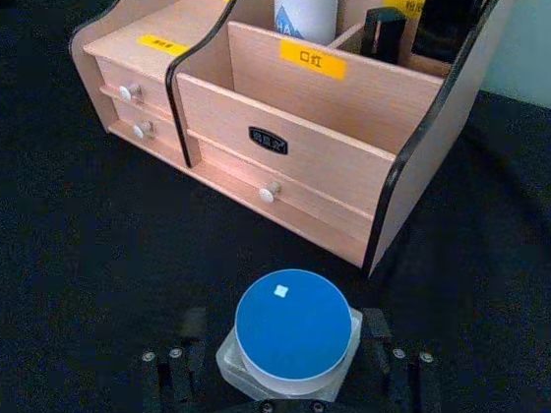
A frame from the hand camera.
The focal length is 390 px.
[request] I want the depth gap: how far behind the spot at x=251, y=352 is the spot at x=423, y=206? [mm] Tell me briefly.
[reply] Roughly 129 millimeters farther from the camera.
[request] I want the depth gap: how far behind the spot at x=389, y=385 is the spot at x=548, y=71? [mm] Tell me briefly.
[reply] Roughly 235 millimeters farther from the camera.
[request] I want the depth gap: how far behind the spot at x=515, y=260 is the spot at x=205, y=186? [mm] Tell me briefly.
[reply] Roughly 57 millimeters farther from the camera.
[request] how far the spot at x=423, y=206 from the spot at x=146, y=22
[mm] Tell me briefly.
[reply] Best guess: 280 millimeters.
[request] I want to know how far the spot at x=146, y=22 is from the camera. [mm] Tell me briefly.
[reply] It's 334 millimeters away.
[request] Based on this photo, what's the distance between the spot at x=389, y=385 and the spot at x=515, y=260? [mm] Tell me briefly.
[reply] Best guess: 179 millimeters.
